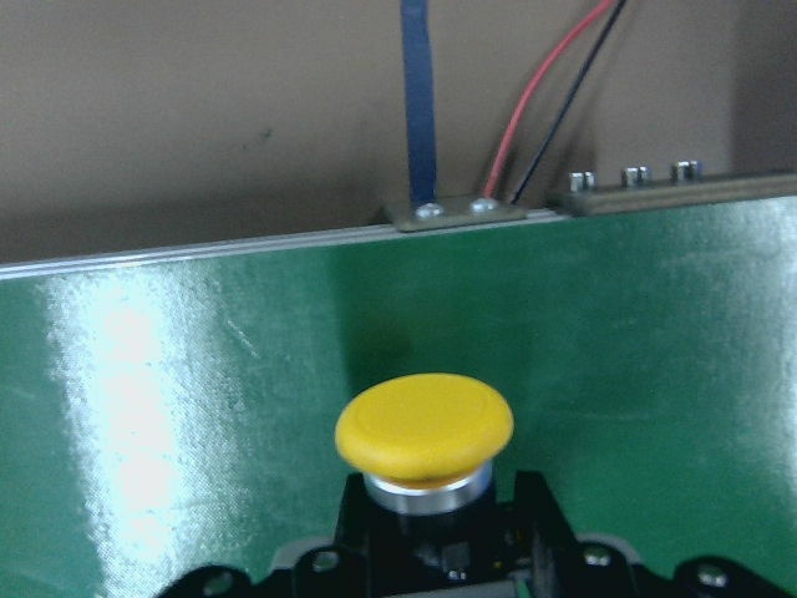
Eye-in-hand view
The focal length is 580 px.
Input: Can u tell how long the yellow button is
Reply in plain English.
Output: 1.7 inches.
